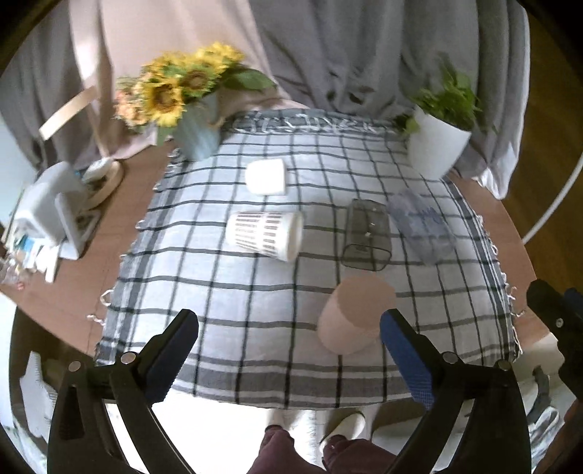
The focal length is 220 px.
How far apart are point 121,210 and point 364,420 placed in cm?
117.3

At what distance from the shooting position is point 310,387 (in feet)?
0.75

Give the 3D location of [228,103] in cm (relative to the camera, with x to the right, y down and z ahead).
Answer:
(-15.7, -37.1, 47.8)

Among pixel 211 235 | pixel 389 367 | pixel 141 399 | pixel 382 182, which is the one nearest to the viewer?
pixel 141 399

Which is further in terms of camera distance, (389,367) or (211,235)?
(211,235)

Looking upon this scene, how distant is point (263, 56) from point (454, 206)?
591 mm

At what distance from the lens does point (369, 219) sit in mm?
367

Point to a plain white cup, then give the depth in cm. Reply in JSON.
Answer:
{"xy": [266, 178], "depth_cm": 35.6}

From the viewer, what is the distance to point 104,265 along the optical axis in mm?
331

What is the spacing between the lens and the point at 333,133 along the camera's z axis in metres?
0.52

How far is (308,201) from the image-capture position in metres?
0.39

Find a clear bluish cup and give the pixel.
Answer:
(420, 224)

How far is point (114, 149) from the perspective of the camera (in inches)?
20.59

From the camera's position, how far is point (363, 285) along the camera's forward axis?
191mm

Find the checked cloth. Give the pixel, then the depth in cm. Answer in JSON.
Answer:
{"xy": [255, 292], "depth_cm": 30.1}

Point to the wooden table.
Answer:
[73, 284]

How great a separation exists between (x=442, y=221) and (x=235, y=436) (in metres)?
1.06

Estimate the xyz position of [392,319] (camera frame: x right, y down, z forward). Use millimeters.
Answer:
(48, 33, 92)

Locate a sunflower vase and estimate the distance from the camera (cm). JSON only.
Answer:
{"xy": [199, 131], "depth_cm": 41.2}

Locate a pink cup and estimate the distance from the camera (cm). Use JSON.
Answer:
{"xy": [351, 314], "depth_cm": 17.7}

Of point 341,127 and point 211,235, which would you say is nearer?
point 211,235

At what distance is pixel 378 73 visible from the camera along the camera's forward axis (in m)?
0.36

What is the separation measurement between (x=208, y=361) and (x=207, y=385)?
33 mm
